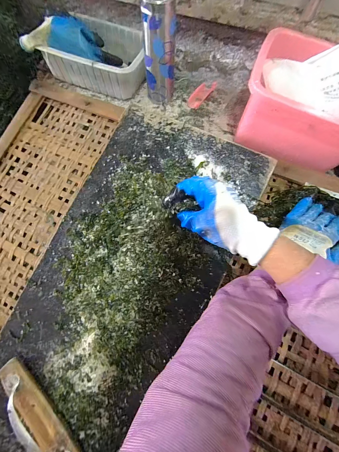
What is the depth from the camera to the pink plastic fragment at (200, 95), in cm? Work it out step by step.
Opposite edges: (215, 82), (191, 108)
True span across the view ≈ 9.3 cm
Span in pixels = sqrt((215 - 191)^2 + (108 - 82)^2) = 35 px
Focal length ≈ 210 px
Distance from the camera = focal length * true span / span in pixels = 210 * 9.3 / 35 = 55.8 cm
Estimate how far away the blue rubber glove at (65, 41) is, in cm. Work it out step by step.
Opposite edges: (19, 41), (121, 59)
True span across the view ≈ 24.4 cm
Span in pixels = sqrt((121 - 19)^2 + (59 - 41)^2) = 104 px
Distance from the camera = focal length * true span / span in pixels = 210 * 24.4 / 104 = 49.3 cm
